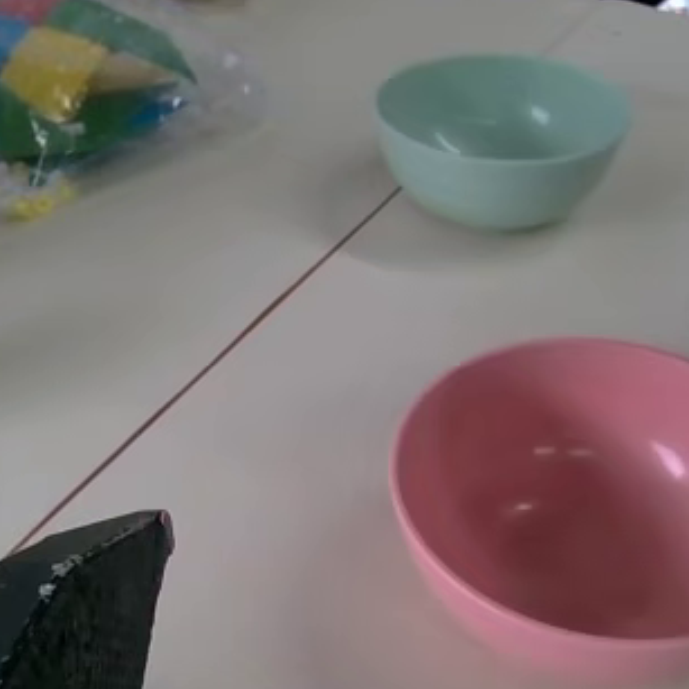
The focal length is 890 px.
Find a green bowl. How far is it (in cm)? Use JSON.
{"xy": [501, 142], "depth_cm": 45.9}
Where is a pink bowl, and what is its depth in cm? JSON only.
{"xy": [550, 456], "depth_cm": 29.9}
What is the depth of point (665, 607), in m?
0.27
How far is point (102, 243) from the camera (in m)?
0.42
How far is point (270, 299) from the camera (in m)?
0.39
